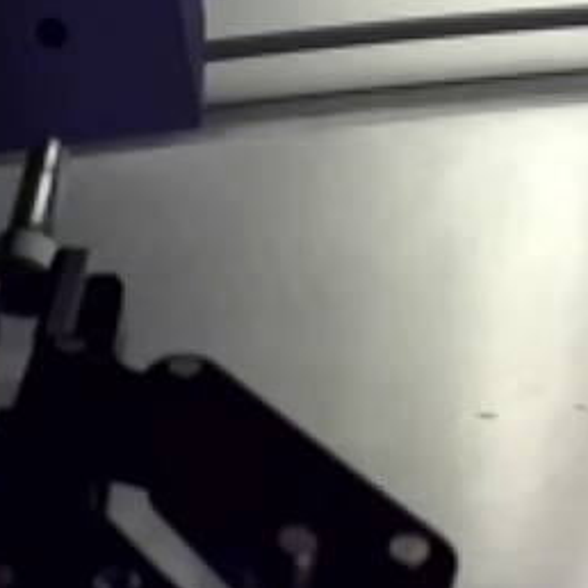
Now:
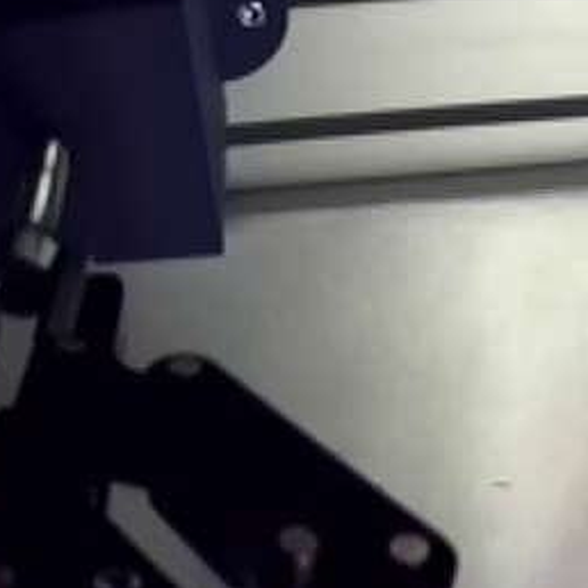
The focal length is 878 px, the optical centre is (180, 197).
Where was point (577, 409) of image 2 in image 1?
[553, 330]
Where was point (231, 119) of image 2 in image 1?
[207, 32]
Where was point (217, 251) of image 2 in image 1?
[197, 125]
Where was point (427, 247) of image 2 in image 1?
[395, 154]
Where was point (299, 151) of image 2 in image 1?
[274, 65]
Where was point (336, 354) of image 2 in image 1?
[317, 271]
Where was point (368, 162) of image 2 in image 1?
[337, 76]
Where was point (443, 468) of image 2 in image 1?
[426, 395]
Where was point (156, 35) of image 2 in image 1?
out of view
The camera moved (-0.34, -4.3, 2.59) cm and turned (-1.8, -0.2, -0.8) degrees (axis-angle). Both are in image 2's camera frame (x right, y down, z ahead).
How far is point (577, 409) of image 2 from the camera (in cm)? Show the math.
Match in image 1: (553, 330)
Lens distortion: too large to triangulate
Depth ≈ 36.4 cm
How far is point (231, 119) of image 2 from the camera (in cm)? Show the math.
Match in image 1: (207, 32)
Lens distortion: small
With the camera's turn undone = (207, 32) rotated by (1.8, 0.2, 0.8) degrees = (213, 4)
Parallax in y = 4 - 119 = -115 px
Pixels from centre = 4 - 197 = -193 px
Depth = (focal length * move down - pixels from centre * move ahead) / parallax = (878 * (-4.3) - (-193) * 2.59) / (-115) = (-3775.4 - (-499.87)) / (-115) = -3275.53 / (-115) = 28.5 cm
